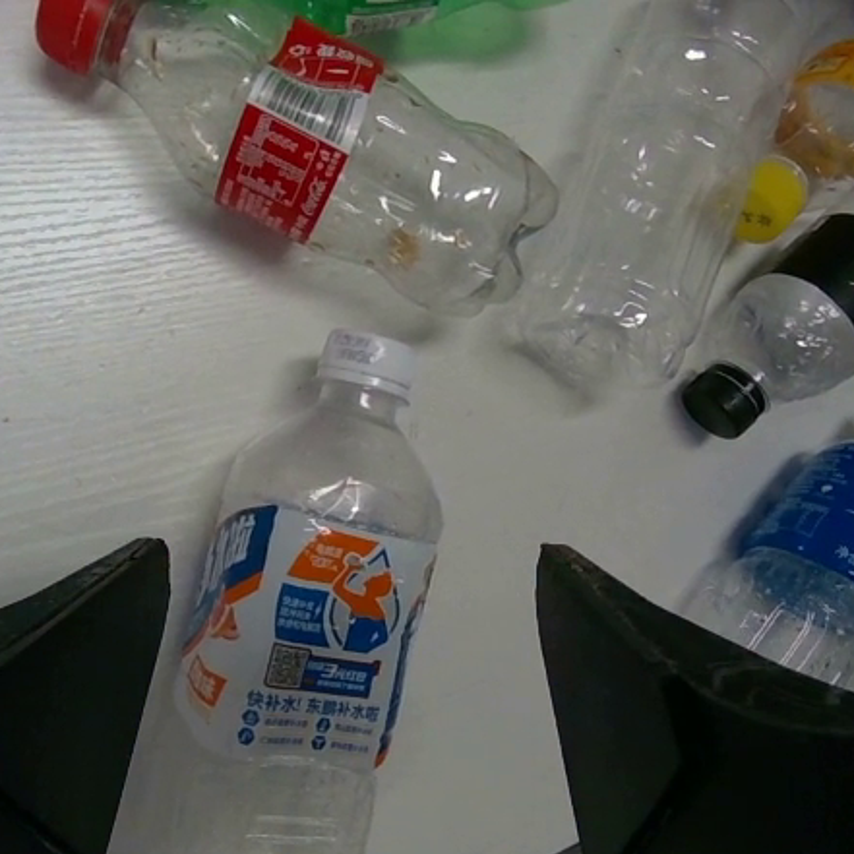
Prompt: If the black cap near (725, 397) were perfectly sharp in this shot, would any blur on the red label near (299, 126) come from it being in front of the focus or behind the focus?
Response: In front of the focus

Prompt: Is it false or true that the red label near (299, 126) lies on the side of the black cap near (725, 397) opposite the left?
Response: False

Prompt: Which one is the better candidate to cover up the other by being placed over it, the red label near (299, 126) or the white cap near (366, 359)?
Response: The red label

Prompt: Trimming the image from the top edge downward, which of the red label near (299, 126) or the white cap near (366, 359) stays visible longer?
Response: The white cap

Prompt: Suppose the photo is turned upside down. Does the white cap near (366, 359) end up nearer the top than the red label near (299, 126)?
Response: Yes

Prompt: Counting the red label near (299, 126) and the black cap near (725, 397), how many lie further right in the image than the black cap near (725, 397): one or none?
Response: None

